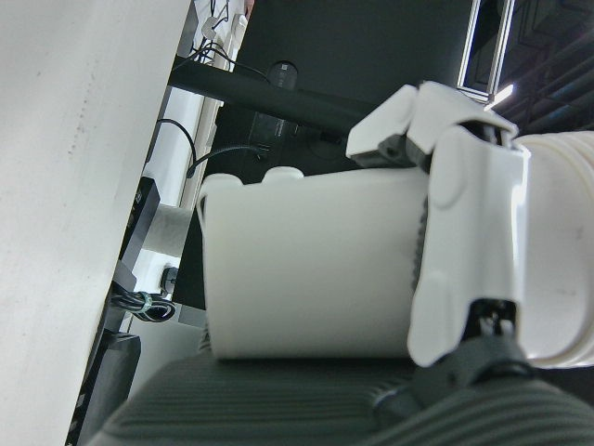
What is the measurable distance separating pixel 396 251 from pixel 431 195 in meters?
0.022

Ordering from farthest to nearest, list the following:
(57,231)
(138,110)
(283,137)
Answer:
(283,137)
(138,110)
(57,231)

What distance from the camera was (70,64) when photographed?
0.247 meters

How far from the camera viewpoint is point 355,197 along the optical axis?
0.375ft

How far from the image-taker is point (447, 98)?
9.9 centimetres

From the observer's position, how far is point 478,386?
73mm

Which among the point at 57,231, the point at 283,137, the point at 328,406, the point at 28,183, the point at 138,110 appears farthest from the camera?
the point at 283,137

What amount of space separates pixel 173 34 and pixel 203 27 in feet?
1.180

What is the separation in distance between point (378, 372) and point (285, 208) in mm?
48

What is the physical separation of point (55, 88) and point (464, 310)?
24.6 cm

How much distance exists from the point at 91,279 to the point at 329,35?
0.450m

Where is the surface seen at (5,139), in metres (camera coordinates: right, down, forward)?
(-0.143, -0.042, 0.209)

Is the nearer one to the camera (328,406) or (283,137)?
(328,406)

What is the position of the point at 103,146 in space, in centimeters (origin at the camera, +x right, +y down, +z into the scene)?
(-14.0, -5.7, 31.0)

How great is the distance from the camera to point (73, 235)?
29.7cm

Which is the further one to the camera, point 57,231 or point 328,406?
point 57,231

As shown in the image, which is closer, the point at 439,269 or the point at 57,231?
the point at 439,269

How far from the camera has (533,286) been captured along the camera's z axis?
106 mm

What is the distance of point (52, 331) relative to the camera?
0.299 meters

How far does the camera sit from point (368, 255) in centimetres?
11.0

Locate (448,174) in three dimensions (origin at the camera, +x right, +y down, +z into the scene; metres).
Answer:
(0.031, -0.011, 0.089)

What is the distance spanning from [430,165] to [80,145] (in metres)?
0.252

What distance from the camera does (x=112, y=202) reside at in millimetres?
347
